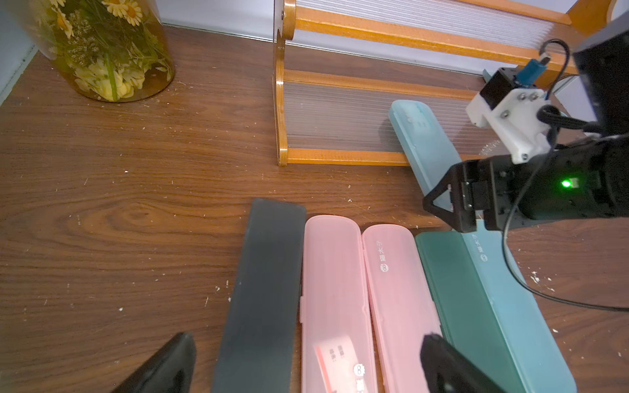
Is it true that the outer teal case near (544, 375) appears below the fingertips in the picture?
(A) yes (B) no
A
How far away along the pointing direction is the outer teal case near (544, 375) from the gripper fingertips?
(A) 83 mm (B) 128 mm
A
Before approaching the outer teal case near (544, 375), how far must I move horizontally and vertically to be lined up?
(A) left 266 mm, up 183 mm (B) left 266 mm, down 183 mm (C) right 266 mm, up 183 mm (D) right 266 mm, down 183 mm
D
